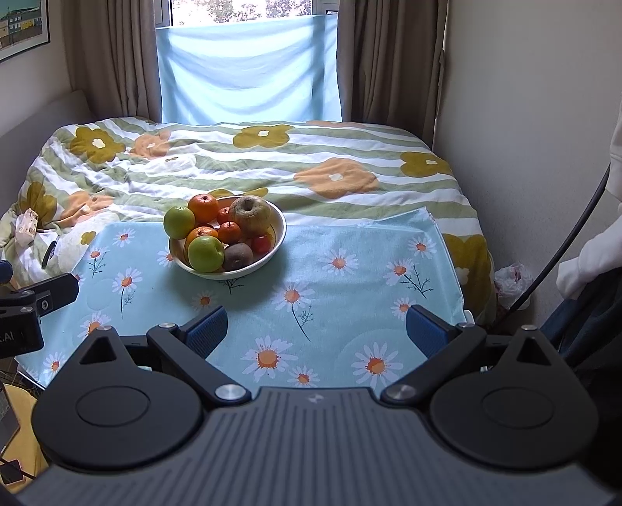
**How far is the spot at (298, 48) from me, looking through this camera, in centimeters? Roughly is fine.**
138cm

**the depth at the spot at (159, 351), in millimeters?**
73mm

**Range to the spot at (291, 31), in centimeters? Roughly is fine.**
130cm

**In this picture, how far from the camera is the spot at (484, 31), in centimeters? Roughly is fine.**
78cm

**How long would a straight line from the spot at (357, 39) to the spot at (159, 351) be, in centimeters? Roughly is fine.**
159cm

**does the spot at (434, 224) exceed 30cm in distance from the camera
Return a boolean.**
true

